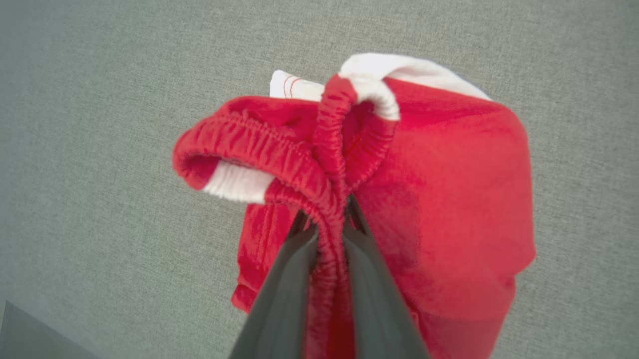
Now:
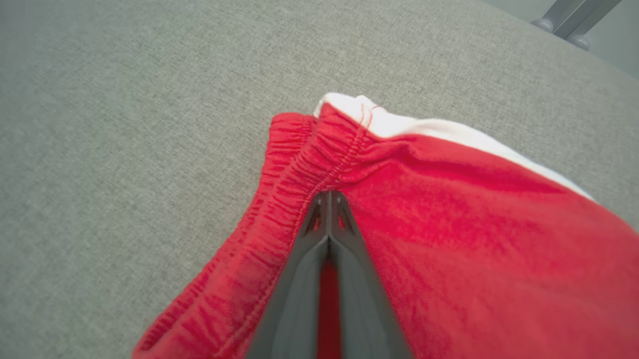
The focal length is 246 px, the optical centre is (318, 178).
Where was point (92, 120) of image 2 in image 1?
[131, 143]
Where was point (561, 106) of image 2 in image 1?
[453, 16]
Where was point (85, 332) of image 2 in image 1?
[180, 255]
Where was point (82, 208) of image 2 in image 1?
[150, 195]
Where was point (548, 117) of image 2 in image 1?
[438, 32]
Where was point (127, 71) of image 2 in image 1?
[135, 102]
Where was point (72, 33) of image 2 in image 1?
[87, 86]
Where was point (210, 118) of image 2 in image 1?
[197, 119]
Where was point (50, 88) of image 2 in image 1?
[95, 130]
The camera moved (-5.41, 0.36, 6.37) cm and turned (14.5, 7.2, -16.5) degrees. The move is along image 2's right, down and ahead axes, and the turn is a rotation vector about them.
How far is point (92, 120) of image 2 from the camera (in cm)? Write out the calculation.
Match in image 1: (131, 143)
Lens distortion: too large to triangulate
Depth by eye ≈ 13.2 cm
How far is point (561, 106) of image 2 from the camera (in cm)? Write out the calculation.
Match in image 1: (453, 16)
Lens distortion: too large to triangulate
Depth by eye ≈ 14.7 cm
